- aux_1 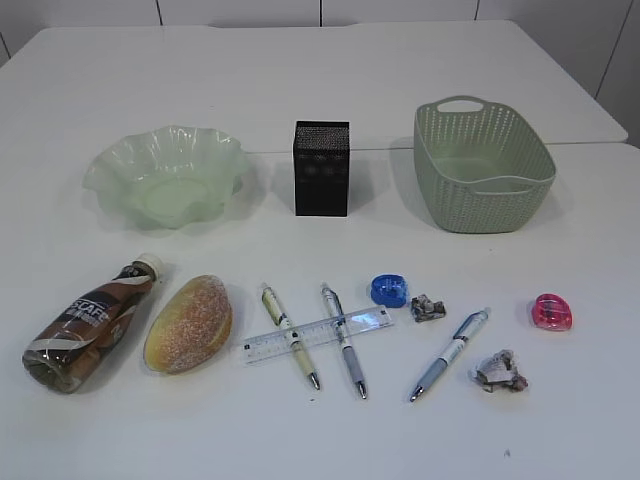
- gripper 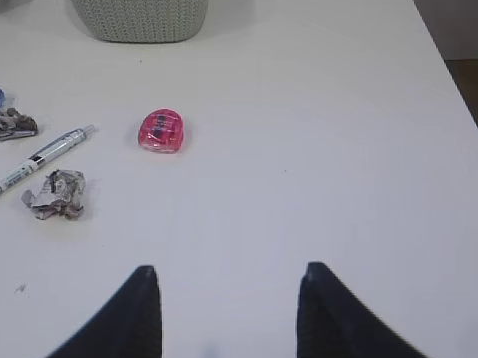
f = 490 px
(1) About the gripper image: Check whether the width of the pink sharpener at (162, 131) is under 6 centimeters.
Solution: Yes.
